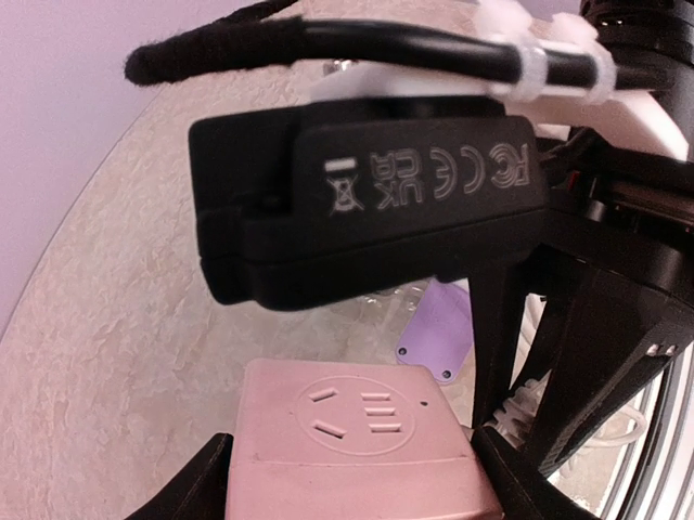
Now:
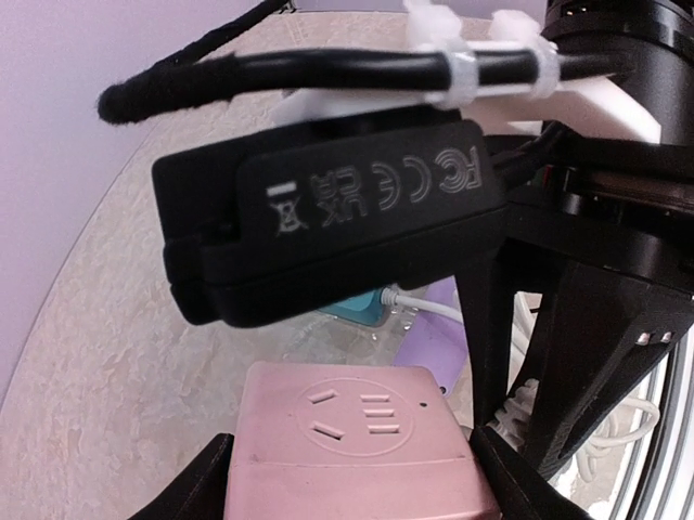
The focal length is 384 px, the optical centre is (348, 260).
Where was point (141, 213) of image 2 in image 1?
[140, 181]
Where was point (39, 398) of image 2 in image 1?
[26, 367]
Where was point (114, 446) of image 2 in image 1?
[102, 420]
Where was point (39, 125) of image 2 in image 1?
[40, 86]
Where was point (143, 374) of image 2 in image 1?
[135, 345]
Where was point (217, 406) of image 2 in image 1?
[211, 382]
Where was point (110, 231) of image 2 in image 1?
[106, 198]
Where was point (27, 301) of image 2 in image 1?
[18, 267]
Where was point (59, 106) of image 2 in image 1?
[62, 68]
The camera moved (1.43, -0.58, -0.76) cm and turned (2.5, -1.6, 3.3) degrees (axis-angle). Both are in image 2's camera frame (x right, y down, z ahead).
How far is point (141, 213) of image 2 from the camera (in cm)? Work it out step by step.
In image 1: (140, 181)
Lens distortion: too large to triangulate
Depth by eye ≈ 46.0 cm
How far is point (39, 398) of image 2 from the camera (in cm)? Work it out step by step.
In image 1: (26, 367)
Lens distortion: too large to triangulate
Depth by eye ≈ 37.1 cm
